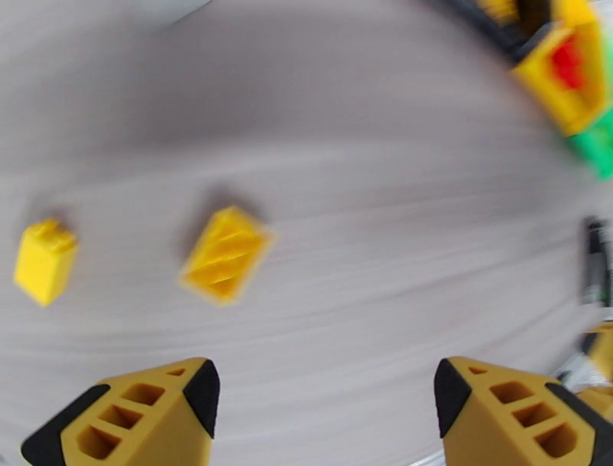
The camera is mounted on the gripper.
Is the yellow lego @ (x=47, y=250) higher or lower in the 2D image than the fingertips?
higher
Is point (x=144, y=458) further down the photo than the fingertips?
yes
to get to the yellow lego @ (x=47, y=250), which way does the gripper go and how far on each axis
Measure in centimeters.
15.4 cm to the left, 1.3 cm up, 5.2 cm forward
